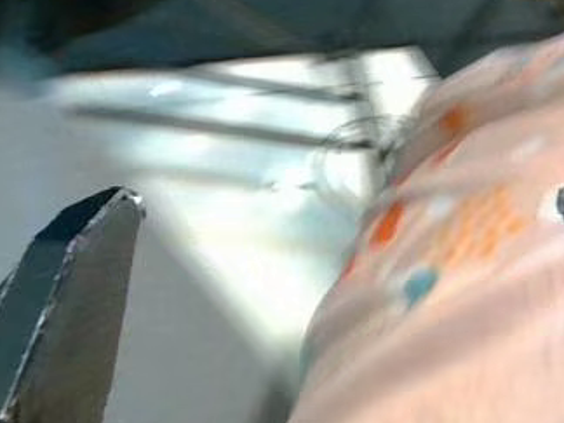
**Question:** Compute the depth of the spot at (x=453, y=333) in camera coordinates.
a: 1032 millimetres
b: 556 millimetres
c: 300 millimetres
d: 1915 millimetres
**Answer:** c

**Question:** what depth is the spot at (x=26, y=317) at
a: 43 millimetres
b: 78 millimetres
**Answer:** b

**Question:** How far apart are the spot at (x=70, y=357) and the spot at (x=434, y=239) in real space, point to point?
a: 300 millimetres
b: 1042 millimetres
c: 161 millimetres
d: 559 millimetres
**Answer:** a

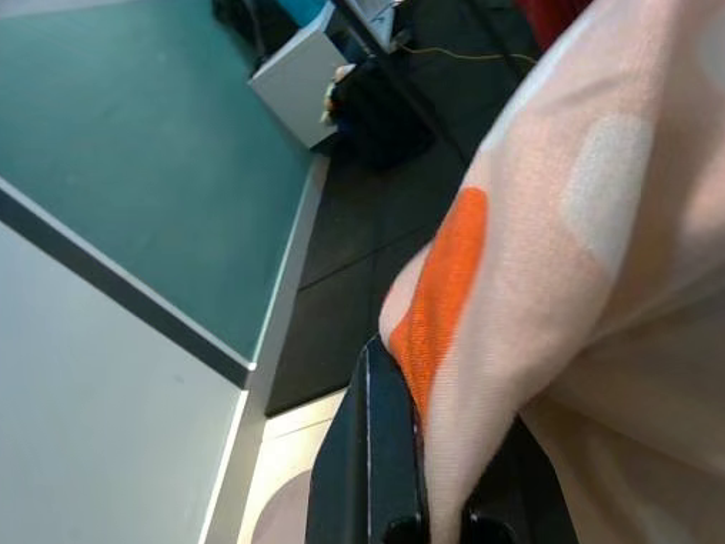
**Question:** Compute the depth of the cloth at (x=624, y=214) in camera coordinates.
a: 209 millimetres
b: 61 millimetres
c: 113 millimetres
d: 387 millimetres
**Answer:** b

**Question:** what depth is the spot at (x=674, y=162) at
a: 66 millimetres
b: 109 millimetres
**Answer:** a

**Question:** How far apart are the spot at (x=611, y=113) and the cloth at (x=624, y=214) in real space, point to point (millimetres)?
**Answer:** 12 millimetres

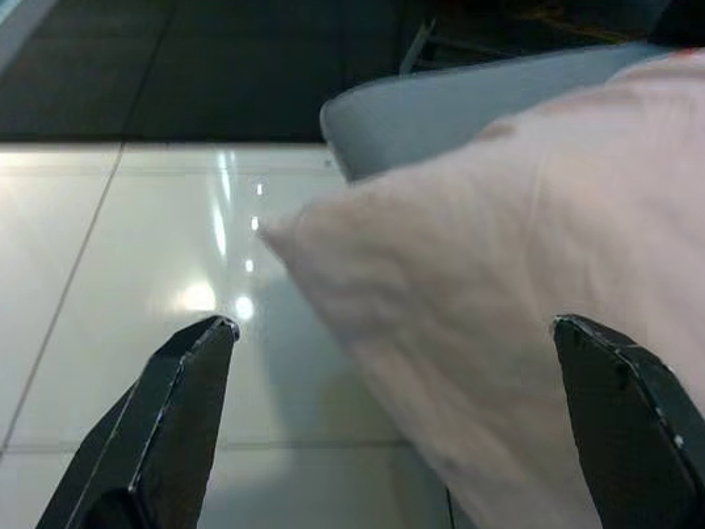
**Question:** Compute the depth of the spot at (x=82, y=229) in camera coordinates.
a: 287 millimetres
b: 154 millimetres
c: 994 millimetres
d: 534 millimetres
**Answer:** c

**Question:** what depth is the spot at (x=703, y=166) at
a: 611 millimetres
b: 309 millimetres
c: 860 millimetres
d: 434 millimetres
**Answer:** b

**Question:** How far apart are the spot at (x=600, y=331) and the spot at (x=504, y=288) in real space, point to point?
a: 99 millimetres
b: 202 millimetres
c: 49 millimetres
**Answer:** b

